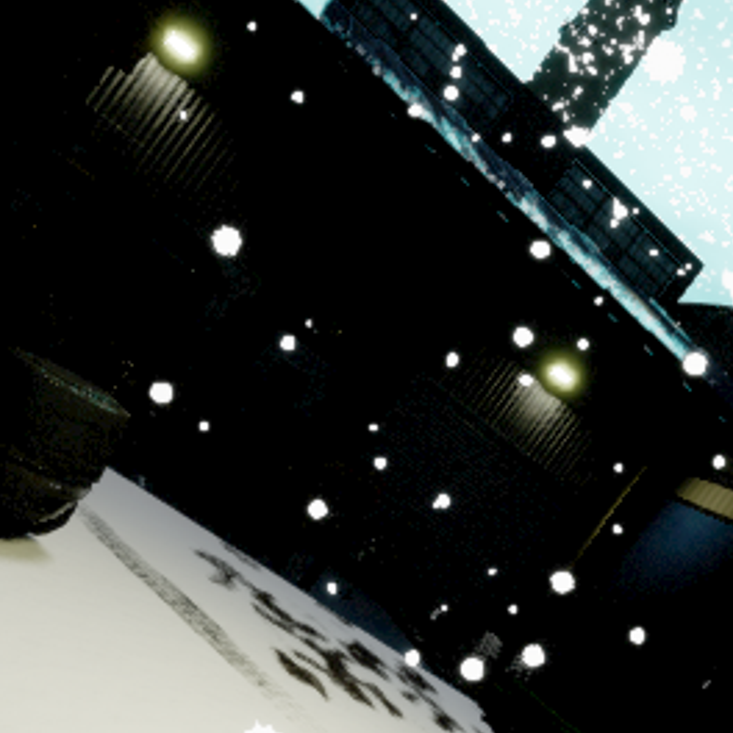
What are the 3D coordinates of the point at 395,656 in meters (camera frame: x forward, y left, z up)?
(11.34, -0.39, -3.88)

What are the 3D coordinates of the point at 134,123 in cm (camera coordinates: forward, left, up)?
(1618, 399, 407)

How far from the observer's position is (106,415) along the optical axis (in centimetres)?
597

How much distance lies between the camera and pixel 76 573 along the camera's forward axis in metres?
6.35

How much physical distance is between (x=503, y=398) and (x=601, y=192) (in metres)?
6.60

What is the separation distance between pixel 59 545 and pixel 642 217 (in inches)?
734

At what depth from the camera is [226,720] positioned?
5586 millimetres

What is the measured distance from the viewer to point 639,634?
236 inches

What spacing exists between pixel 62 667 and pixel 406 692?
19.2 feet

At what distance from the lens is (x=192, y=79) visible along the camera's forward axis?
644 inches

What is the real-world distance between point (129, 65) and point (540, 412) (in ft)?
41.8

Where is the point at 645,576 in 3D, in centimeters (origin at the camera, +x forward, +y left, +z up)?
(1841, -598, -455)

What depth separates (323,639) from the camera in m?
9.53

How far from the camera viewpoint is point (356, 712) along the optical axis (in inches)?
305

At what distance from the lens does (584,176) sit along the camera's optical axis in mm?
21861

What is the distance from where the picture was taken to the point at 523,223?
11613mm
